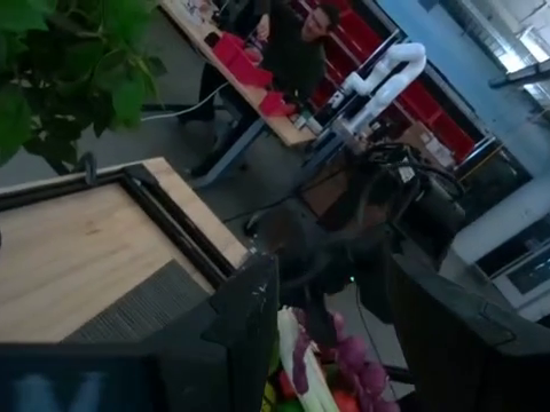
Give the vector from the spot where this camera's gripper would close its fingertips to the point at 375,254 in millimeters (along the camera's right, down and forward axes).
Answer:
(96, 35, 307)

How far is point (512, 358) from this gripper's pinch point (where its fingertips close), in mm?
59

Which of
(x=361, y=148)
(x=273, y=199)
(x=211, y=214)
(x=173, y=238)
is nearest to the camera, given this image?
(x=173, y=238)

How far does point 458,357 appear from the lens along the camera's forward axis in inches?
2.59

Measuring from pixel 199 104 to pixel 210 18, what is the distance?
717mm

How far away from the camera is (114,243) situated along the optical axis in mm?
681

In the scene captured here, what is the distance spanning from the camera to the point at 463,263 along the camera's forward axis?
511.1cm

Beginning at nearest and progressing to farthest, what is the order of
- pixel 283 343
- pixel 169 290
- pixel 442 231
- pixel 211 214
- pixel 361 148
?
pixel 442 231, pixel 283 343, pixel 169 290, pixel 211 214, pixel 361 148

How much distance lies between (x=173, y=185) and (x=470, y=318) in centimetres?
89.7

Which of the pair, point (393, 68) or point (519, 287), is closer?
point (393, 68)

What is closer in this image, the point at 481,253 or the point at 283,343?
the point at 283,343

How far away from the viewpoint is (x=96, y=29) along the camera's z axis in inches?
11.30

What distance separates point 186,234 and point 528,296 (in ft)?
18.357

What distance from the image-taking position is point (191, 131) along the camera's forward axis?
10.599ft

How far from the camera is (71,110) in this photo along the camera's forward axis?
0.296 metres

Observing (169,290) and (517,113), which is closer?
(169,290)

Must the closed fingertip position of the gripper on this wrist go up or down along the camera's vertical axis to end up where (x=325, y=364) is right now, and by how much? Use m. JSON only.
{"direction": "down", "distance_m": 0.248}

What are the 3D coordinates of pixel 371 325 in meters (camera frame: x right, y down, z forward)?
(0.825, 1.019, 3.088)

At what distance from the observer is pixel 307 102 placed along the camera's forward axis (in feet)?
8.689

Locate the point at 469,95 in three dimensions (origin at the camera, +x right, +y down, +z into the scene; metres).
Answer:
(2.457, -1.401, 4.510)

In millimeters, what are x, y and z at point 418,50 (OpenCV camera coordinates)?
(926, -1000, 2322)

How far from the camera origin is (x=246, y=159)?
353.2cm

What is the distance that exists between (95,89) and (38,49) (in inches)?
1.64

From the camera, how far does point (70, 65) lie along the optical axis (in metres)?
0.277

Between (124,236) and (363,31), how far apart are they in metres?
4.754

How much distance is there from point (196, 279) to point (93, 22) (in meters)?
0.554

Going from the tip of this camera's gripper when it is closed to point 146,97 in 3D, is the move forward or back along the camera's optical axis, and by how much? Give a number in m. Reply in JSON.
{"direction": "forward", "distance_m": 0.210}
